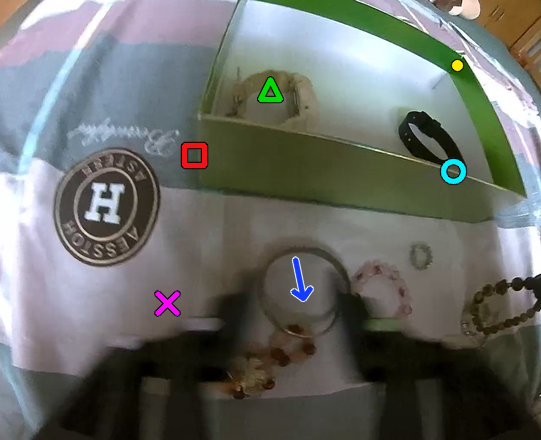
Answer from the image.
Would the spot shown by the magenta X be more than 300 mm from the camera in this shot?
no
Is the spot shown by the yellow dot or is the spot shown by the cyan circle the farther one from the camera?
The spot shown by the yellow dot is further away.
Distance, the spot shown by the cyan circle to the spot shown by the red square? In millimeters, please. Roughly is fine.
Somewhere around 171 mm.
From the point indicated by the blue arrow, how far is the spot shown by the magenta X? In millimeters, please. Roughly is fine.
Roughly 83 mm.
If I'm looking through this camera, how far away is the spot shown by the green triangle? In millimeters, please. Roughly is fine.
205 mm or so.
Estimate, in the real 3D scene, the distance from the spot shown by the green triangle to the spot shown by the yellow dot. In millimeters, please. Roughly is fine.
My estimate is 256 mm.
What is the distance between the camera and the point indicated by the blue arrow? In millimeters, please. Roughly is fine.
It's about 162 mm away.
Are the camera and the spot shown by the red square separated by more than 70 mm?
yes
